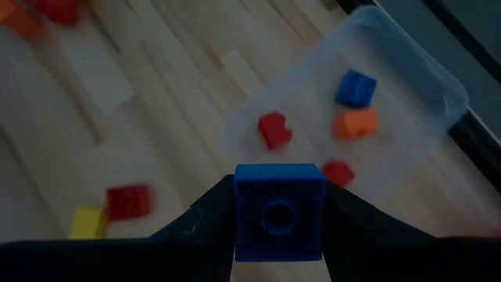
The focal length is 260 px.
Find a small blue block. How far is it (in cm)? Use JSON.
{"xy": [357, 87], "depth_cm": 25.9}
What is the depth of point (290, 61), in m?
0.285
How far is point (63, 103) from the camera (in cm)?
27.2
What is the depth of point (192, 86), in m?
0.278
